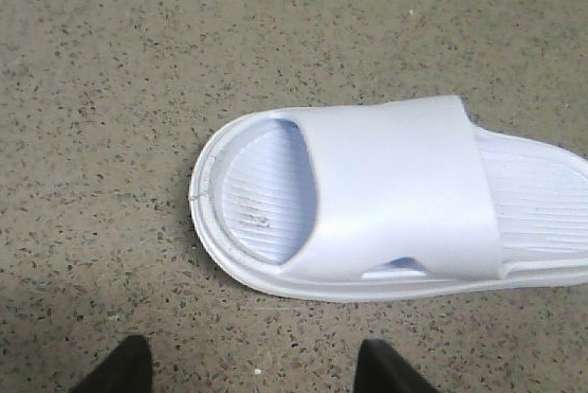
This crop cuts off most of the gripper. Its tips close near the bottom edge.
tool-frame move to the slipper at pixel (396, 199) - right by 60mm / up by 5mm / forward by 111mm
